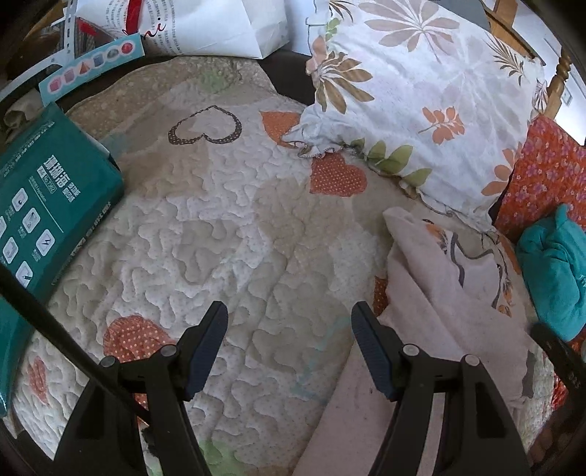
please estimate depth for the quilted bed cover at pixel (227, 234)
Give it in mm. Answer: 205
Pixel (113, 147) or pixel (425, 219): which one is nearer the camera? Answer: pixel (113, 147)
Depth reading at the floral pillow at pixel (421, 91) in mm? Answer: 232
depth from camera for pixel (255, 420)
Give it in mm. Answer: 131
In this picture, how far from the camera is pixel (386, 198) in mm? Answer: 287
